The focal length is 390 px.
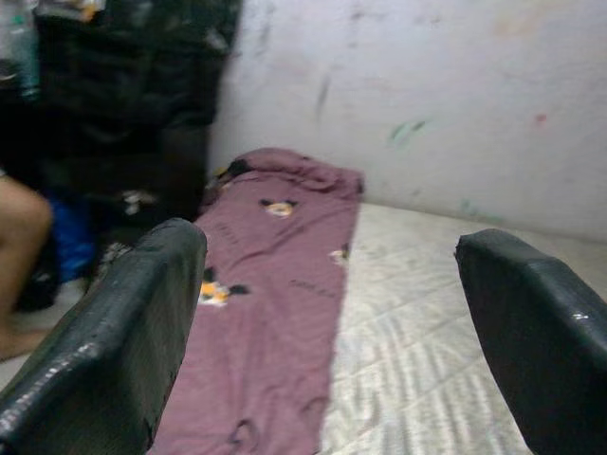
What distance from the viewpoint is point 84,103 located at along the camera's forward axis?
3.231ft

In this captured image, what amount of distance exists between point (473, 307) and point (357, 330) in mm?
687

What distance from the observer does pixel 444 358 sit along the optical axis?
71.2cm

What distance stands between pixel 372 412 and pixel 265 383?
168mm

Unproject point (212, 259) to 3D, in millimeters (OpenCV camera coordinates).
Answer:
(-209, 85, 881)

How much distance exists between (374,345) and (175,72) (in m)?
0.796

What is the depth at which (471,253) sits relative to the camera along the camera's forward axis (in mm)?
96

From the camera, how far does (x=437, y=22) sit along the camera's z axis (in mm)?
1210

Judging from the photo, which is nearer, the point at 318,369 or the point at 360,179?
the point at 318,369

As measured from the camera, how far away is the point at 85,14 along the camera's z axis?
1.250 meters

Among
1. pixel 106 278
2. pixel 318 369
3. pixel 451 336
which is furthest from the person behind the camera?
pixel 451 336

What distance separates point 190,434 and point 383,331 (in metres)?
0.409

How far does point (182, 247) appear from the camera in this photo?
3.24 inches

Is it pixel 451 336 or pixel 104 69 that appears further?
pixel 104 69

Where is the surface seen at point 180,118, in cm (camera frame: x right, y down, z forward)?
(-33.0, -27.5, 102.8)

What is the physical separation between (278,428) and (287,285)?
0.347 m

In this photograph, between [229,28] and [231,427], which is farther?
[229,28]

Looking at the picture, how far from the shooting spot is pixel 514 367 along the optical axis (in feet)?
0.256

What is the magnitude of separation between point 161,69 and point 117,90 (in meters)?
0.126

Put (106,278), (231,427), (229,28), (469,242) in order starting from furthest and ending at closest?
(229,28)
(231,427)
(469,242)
(106,278)

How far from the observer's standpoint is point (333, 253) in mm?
974

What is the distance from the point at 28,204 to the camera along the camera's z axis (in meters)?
0.876

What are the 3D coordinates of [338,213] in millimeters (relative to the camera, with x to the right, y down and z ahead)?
(104, -26, 1195)
